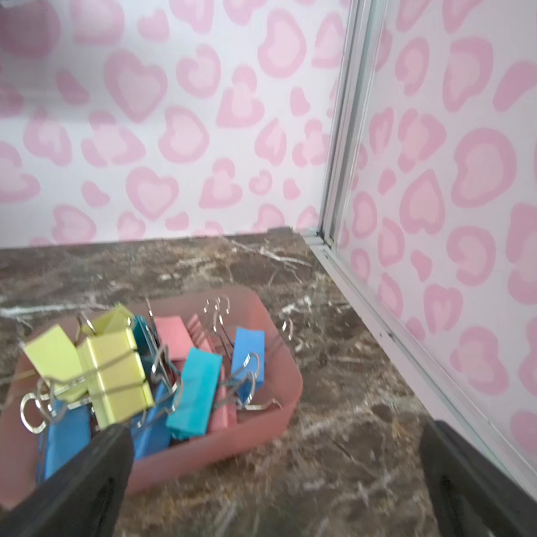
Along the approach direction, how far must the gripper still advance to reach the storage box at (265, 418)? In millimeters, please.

68 mm.

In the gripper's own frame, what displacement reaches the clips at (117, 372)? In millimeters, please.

Left by 102 mm, down by 54 mm and forward by 82 mm.

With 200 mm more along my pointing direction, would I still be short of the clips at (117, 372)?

Nope.

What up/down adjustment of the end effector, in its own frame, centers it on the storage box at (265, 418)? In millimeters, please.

Down by 75 mm.

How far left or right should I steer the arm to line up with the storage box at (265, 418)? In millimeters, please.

Left by 6 mm.

